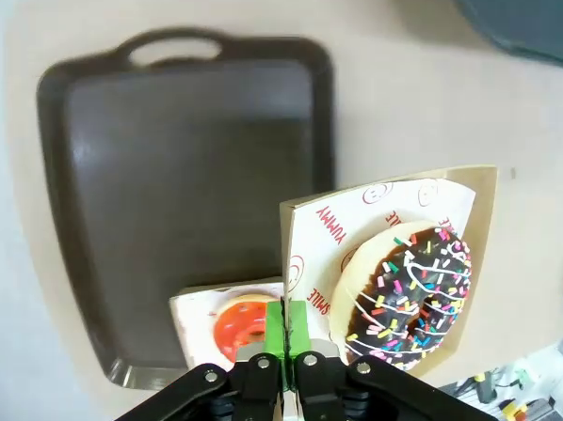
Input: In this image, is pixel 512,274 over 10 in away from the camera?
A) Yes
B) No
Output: A
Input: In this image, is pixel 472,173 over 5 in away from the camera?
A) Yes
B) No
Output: A
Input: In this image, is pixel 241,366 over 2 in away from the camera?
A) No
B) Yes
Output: B
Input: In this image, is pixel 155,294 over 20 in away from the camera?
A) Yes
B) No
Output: B
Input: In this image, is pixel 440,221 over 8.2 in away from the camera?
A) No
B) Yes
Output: A
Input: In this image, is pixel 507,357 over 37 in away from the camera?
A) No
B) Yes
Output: A
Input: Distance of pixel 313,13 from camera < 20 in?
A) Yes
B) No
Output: A
